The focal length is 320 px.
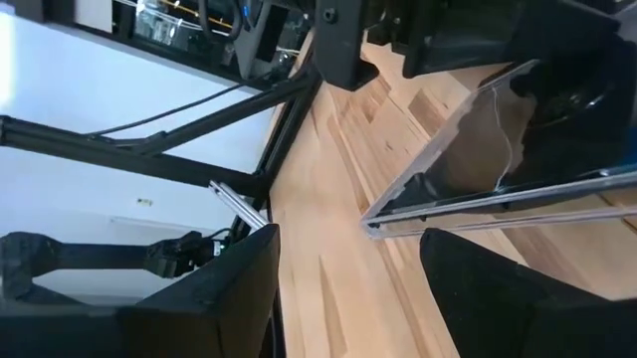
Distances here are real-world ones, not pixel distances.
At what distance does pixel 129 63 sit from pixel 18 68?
60.6 centimetres

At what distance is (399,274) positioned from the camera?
236 mm

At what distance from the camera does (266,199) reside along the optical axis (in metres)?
0.577

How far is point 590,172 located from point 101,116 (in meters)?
2.575

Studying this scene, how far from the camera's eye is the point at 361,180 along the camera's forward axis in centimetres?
31.1

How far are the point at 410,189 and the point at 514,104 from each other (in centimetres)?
9.1

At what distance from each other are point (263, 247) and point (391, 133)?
22.2 centimetres

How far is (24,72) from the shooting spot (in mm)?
1924

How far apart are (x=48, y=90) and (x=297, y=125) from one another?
7.501 ft

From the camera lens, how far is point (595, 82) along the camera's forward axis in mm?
145

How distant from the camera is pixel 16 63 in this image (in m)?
1.899

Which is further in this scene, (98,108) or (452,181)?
(98,108)

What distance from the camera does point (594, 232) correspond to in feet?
0.455

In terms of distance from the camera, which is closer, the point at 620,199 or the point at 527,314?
the point at 527,314

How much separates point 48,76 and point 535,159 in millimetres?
2622

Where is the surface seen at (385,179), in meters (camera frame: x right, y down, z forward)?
(0.053, 0.000, 0.278)

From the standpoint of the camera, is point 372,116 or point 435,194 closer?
point 435,194

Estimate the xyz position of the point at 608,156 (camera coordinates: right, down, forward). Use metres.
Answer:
(0.120, -0.010, 0.134)

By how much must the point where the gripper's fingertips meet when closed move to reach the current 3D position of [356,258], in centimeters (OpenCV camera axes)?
(1.9, 5.2, 17.9)

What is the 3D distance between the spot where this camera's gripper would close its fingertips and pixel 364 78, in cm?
7.1

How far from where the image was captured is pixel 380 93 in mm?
316

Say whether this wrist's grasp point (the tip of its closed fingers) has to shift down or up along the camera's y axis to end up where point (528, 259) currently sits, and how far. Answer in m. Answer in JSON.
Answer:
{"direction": "down", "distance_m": 0.021}

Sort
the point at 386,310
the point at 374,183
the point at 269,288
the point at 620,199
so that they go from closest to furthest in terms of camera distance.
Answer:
the point at 269,288 → the point at 620,199 → the point at 386,310 → the point at 374,183

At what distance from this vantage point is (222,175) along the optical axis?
0.579m

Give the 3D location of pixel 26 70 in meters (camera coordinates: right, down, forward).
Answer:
(-1.792, -0.661, 1.923)

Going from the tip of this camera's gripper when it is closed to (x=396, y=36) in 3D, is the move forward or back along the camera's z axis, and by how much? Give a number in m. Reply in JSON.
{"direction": "forward", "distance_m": 0.032}

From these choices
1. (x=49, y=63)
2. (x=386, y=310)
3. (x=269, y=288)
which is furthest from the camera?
(x=49, y=63)
